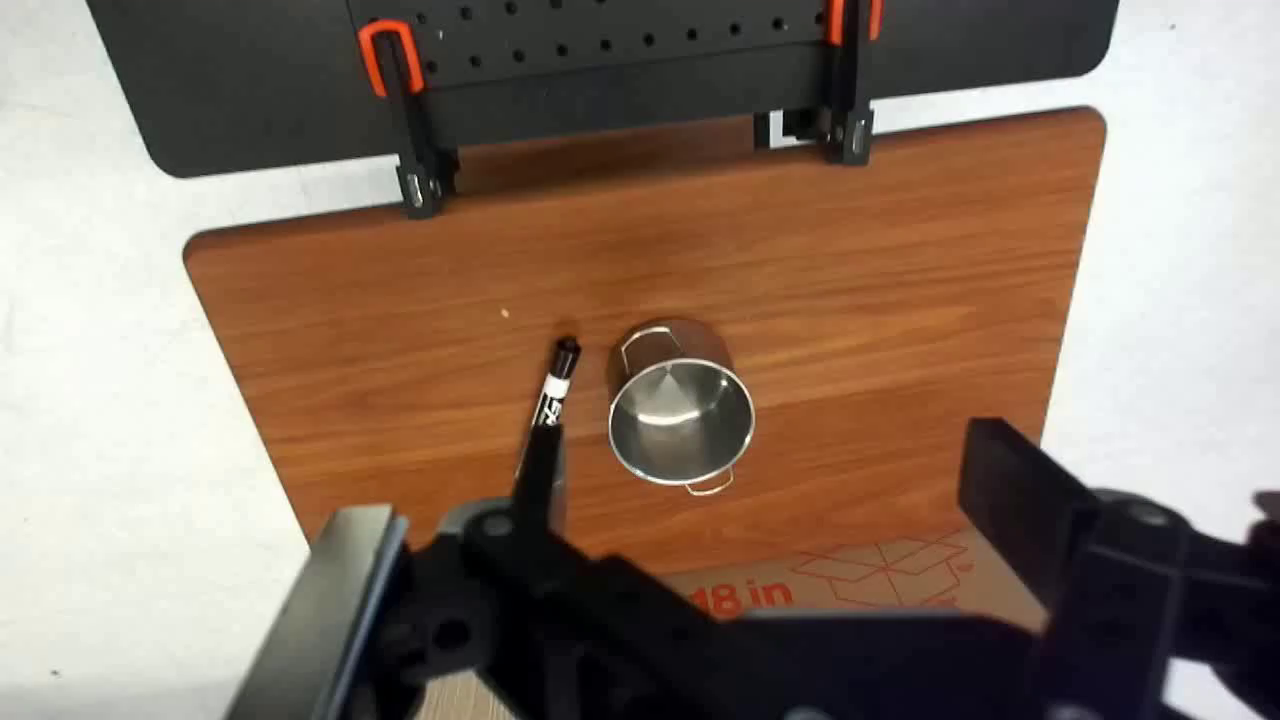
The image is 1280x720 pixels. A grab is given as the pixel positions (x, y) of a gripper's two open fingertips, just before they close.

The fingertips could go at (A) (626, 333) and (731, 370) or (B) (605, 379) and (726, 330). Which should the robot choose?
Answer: B

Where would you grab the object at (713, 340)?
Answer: [[602, 368], [728, 332]]

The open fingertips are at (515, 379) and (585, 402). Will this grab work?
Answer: No

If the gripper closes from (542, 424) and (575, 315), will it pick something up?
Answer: Yes

